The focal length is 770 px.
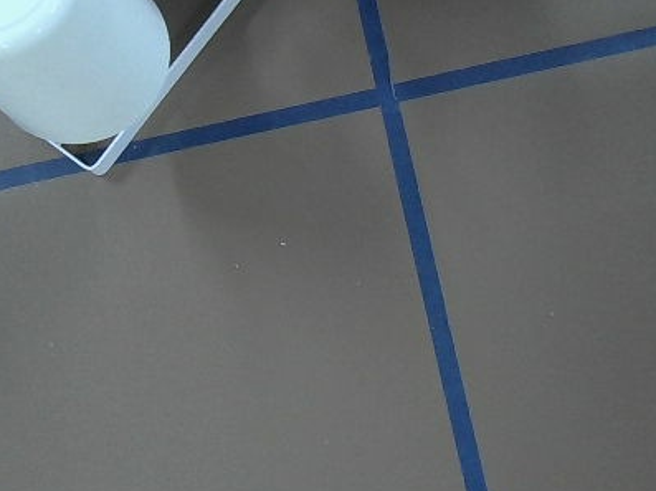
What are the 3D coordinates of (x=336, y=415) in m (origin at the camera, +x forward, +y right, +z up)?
(0.378, 0.004, -0.084)

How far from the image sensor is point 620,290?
1.237 ft

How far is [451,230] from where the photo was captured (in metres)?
0.384

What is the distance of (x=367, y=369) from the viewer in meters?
0.379

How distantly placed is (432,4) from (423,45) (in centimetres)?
2.2

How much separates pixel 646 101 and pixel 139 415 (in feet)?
0.978

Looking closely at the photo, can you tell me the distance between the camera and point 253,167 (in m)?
0.392

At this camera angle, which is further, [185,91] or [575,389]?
[185,91]

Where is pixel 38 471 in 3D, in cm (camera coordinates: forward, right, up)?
(38.2, -14.4, -11.3)

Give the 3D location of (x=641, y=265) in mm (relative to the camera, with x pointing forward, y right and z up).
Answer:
(378, 154, -10)

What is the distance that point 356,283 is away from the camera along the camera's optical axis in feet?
1.259

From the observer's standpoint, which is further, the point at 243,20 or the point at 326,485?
the point at 243,20

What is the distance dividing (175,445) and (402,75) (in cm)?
21.8

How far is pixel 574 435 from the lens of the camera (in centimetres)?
37.1

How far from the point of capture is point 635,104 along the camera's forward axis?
38.6 centimetres

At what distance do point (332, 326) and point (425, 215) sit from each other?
7.2cm

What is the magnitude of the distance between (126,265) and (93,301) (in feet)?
0.081

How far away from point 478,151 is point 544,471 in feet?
0.526

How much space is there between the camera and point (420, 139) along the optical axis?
390mm

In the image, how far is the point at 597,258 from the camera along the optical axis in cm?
37.9
